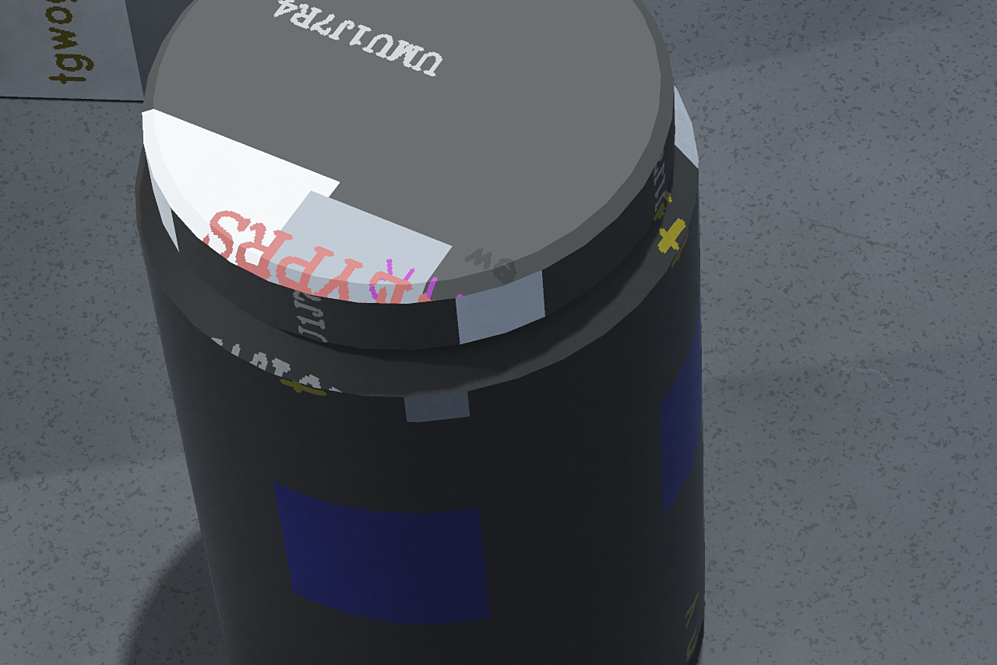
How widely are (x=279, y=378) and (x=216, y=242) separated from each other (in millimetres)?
24

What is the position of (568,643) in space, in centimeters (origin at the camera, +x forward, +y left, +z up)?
(59.3, -1.2, -5.2)

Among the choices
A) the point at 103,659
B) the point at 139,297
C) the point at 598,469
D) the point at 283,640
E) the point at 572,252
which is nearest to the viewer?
the point at 572,252

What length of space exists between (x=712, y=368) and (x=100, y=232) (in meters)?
0.13

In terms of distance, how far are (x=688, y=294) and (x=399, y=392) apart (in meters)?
0.06

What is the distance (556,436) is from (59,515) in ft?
0.52

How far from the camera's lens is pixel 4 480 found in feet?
2.23

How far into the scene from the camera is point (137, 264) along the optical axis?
712 millimetres

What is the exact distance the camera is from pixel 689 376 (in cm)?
57.7

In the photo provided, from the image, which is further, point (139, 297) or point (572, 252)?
point (139, 297)

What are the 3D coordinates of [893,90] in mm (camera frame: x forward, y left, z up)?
(730, -82, 50)

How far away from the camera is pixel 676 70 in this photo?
2.417 ft

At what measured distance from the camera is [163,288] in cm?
54.7

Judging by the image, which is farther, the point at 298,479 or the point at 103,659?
the point at 103,659

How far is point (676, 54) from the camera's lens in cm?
74.0

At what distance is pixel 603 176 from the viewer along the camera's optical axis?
0.53 m

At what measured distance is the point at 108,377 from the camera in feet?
2.28
